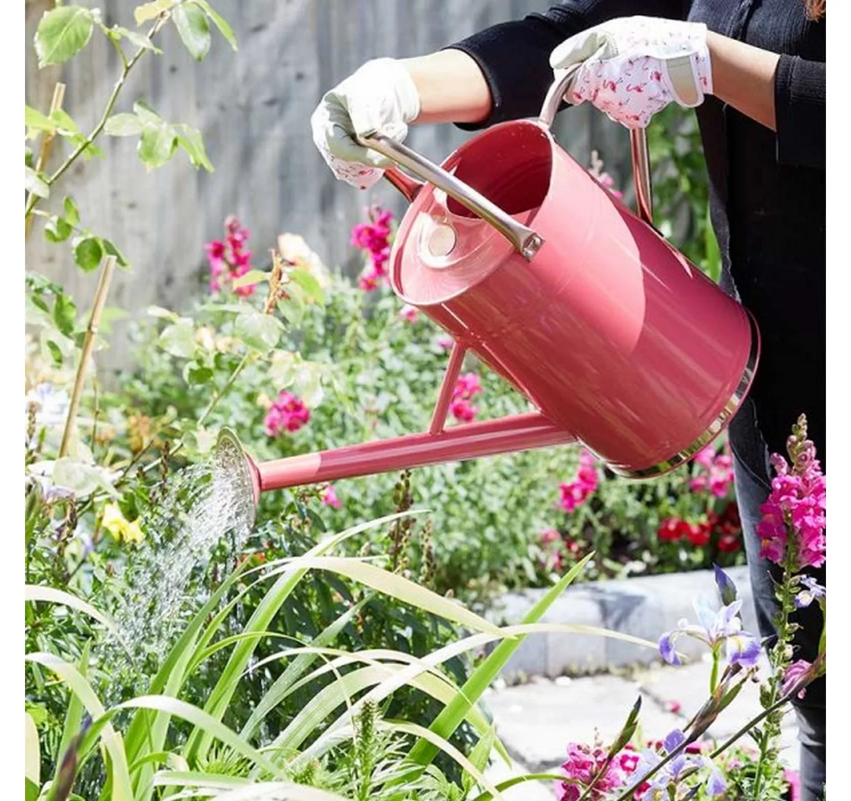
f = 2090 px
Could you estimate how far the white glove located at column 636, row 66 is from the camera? 1.92 metres
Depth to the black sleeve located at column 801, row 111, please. 1.88 metres
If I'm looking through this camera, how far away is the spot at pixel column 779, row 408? 2.08 metres
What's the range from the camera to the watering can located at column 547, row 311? 1.86 metres
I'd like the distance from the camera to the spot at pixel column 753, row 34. 2.04 metres
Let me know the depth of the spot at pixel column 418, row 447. 1.91 metres
